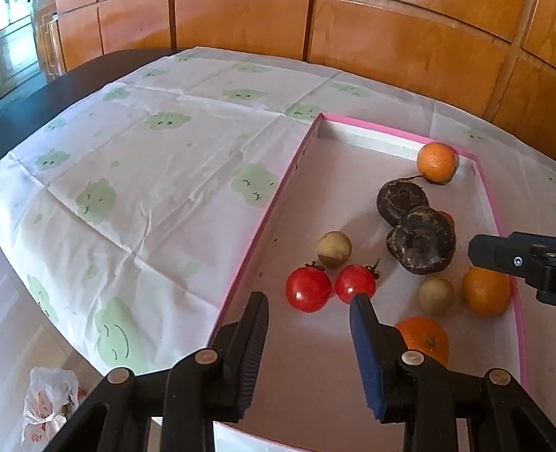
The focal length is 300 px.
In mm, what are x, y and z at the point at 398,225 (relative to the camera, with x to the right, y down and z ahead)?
(87, -1, 203)

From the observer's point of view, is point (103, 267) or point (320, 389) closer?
point (320, 389)

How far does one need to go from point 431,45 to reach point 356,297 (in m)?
0.508

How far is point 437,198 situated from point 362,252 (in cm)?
11.2

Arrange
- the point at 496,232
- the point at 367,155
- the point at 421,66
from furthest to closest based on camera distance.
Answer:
the point at 421,66 > the point at 367,155 > the point at 496,232

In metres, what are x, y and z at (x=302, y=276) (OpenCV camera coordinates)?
(0.014, 0.030, 0.174)

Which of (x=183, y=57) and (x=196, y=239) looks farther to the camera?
(x=183, y=57)

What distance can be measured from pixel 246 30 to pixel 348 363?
0.644 meters

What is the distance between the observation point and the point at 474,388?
0.060 m

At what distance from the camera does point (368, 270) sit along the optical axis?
179mm

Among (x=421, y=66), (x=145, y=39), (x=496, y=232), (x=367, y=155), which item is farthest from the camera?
(x=145, y=39)

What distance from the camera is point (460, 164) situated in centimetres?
28.0

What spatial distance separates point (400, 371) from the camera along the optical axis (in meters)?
0.069

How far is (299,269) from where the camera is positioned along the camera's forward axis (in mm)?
178

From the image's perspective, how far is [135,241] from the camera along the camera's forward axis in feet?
0.714

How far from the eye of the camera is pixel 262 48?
0.559 metres

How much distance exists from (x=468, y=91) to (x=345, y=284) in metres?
0.480

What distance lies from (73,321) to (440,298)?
0.264 meters

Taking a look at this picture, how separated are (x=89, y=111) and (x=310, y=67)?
0.395 meters

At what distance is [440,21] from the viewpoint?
0.362 metres

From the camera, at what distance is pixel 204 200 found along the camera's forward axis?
251 millimetres

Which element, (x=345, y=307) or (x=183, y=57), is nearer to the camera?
(x=345, y=307)

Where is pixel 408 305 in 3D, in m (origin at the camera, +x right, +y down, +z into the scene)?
(0.089, 0.055, 0.184)
